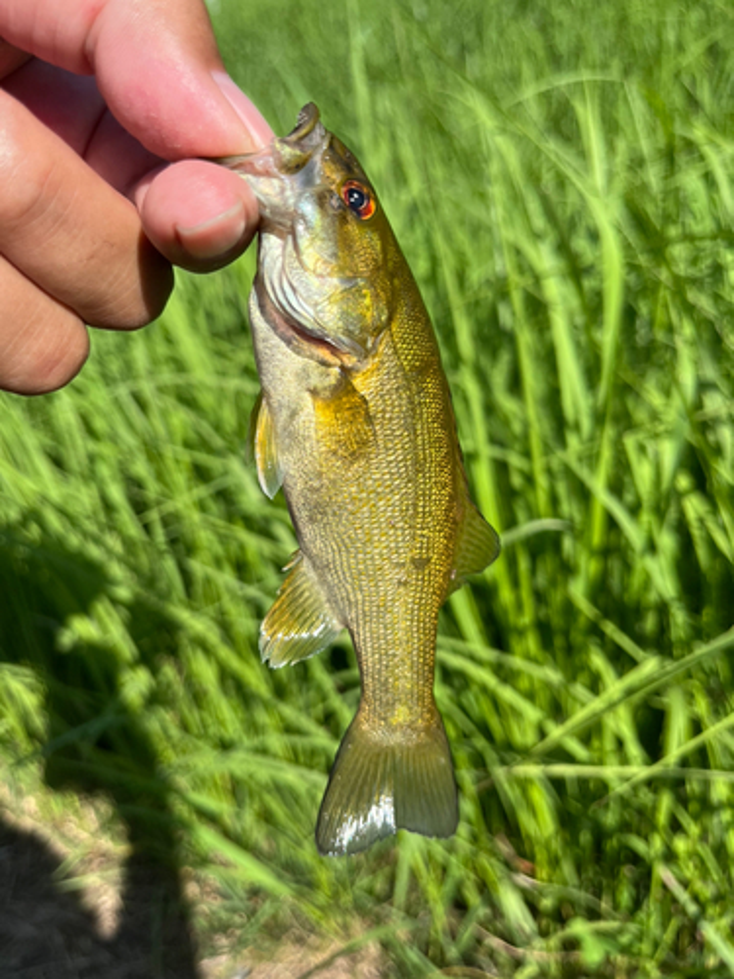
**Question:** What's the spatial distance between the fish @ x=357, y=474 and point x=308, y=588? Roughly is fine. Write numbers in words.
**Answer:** twenty millimetres

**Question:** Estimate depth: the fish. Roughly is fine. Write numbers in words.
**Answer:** one hundred ninety millimetres

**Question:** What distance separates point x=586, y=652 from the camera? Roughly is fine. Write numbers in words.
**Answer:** two hundred forty-two millimetres

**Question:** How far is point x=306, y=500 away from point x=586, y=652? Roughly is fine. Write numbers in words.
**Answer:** seventy-seven millimetres

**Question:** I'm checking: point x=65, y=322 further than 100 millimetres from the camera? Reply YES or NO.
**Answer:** YES

